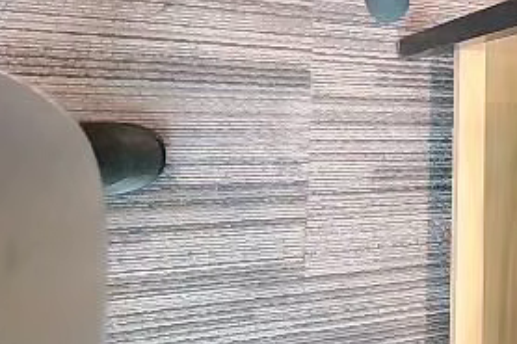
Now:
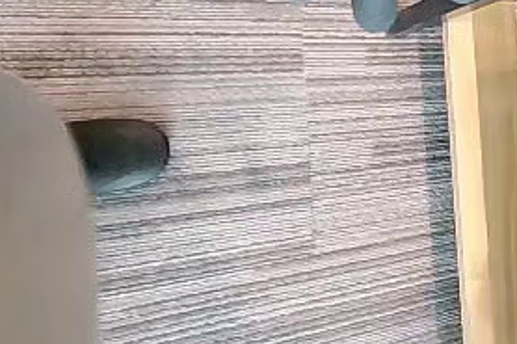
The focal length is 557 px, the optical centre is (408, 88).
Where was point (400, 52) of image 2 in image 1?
[411, 75]
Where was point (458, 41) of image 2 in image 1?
[470, 71]
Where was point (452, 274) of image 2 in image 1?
[445, 309]
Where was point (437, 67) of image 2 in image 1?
[447, 94]
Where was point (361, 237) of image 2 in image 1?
[354, 262]
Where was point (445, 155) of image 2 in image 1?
[447, 184]
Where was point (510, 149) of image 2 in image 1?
[514, 187]
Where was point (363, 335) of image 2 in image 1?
out of view
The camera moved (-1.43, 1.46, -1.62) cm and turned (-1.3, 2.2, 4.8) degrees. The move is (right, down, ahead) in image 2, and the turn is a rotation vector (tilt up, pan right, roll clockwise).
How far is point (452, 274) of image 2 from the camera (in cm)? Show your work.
Same point in image 1: (445, 309)
Lens distortion: small
With the camera's turn undone = (445, 309) rotated by (1.3, -2.2, -4.8) degrees = (441, 291)
Shift in y = 291 - 274 = 17 px
Pixels from centre = 291 - 88 = 203 px
Depth = (focal length * move down - pixels from centre * move ahead) / shift = (557 * 1.46 - 203 * (-1.62)) / 17 = (813.22 - (-328.86)) / 17 = 1142.08 / 17 = 67.2 cm
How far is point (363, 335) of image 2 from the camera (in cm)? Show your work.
Same point in image 1: out of view, so can't triangulate
Depth: about 60.4 cm
